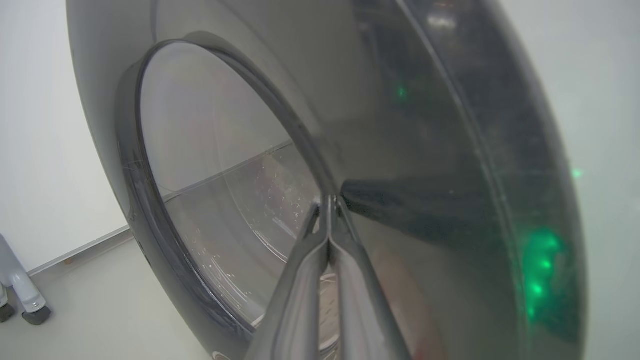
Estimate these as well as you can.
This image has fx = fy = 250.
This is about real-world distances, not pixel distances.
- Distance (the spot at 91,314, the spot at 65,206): 0.384 m
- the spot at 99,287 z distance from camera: 0.755 m
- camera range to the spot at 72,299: 0.713 m
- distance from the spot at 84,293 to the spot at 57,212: 0.287 m
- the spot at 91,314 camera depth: 0.661 m
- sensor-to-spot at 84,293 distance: 0.734 m
